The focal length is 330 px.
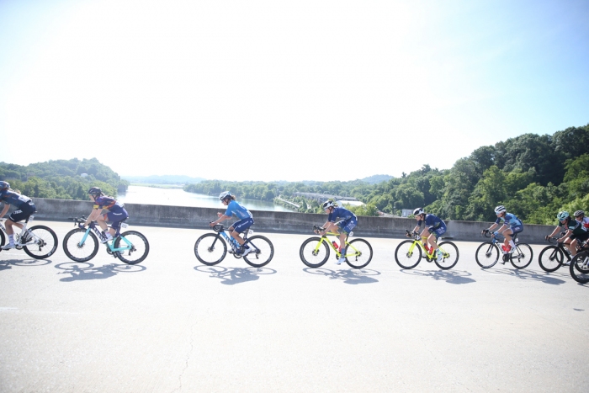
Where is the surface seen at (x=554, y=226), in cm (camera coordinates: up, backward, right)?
(-157, -1706, 1353)

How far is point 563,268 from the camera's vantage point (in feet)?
33.8

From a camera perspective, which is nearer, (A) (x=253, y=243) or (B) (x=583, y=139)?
(A) (x=253, y=243)

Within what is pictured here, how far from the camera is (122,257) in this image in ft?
24.6

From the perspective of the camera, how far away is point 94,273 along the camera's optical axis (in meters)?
6.60

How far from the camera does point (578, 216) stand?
30.9ft

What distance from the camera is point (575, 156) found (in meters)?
63.2

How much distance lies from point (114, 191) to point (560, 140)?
79.0 meters

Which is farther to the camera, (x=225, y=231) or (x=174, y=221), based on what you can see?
(x=174, y=221)

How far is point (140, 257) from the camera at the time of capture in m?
7.70

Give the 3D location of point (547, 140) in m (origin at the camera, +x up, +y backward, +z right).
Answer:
(11.58, -68.50, 52.73)

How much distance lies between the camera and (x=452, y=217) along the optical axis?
2717 inches

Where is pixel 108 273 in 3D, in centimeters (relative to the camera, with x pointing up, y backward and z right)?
(-156, -667, -377)

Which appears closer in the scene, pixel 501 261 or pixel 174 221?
pixel 501 261

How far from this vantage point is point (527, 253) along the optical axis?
1005 cm

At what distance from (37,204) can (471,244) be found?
59.9 ft

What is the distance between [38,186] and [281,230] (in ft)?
44.5

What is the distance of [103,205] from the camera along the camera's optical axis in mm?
7574

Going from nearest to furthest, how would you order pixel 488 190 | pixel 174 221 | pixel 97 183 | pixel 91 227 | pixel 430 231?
pixel 91 227, pixel 430 231, pixel 174 221, pixel 97 183, pixel 488 190

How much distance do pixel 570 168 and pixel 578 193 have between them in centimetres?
1200

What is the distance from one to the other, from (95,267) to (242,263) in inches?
127

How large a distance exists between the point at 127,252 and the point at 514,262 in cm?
1111

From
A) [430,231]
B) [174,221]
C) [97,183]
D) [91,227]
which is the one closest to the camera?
[91,227]
